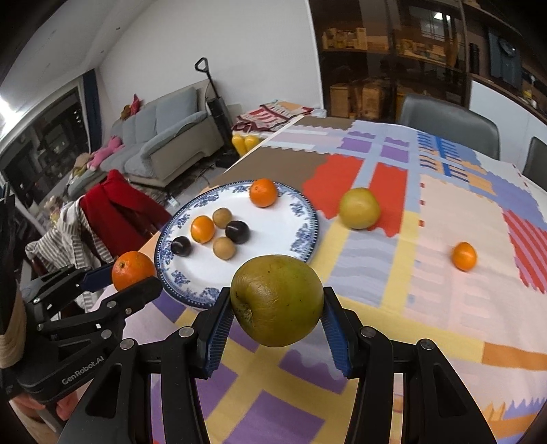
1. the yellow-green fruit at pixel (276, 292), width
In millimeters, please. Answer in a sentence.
The real width of the yellow-green fruit at pixel (276, 292) is roughly 46 mm.
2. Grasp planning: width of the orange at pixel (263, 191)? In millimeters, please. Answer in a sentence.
To fit around the orange at pixel (263, 191), the fingers should spread 38 mm.
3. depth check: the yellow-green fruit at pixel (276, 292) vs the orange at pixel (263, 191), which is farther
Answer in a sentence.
Comparing the yellow-green fruit at pixel (276, 292) with the orange at pixel (263, 191), the object at greater depth is the orange.
